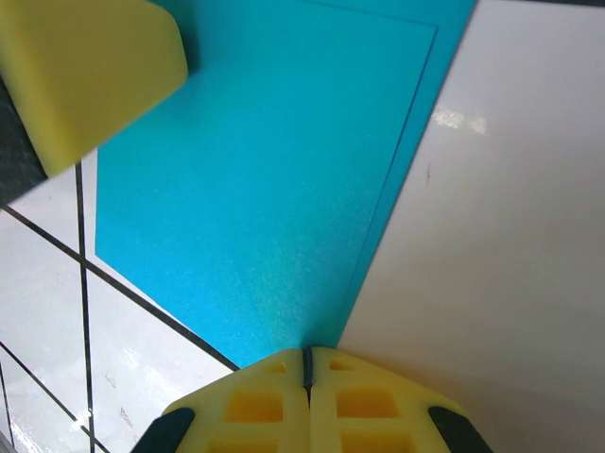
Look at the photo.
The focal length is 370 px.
From the look of it, the spot at pixel (67, 178) is 13 cm from the camera.
Comparing the spot at pixel (140, 255) and the spot at pixel (285, 131), the smaller distance from the camera belongs to the spot at pixel (285, 131).
The distance of the spot at pixel (285, 131) from the spot at pixel (67, 178) is about 9 cm.
The picture puts the spot at pixel (562, 79) at a depth of 5 cm.
The Euclidean distance from the spot at pixel (21, 240) to the spot at pixel (418, 256) measures 17 cm.
Looking through the camera, the spot at pixel (21, 240) is about 16 cm away.
Between the spot at pixel (22, 255) and the spot at pixel (418, 256), the object deeper in the scene is the spot at pixel (22, 255).
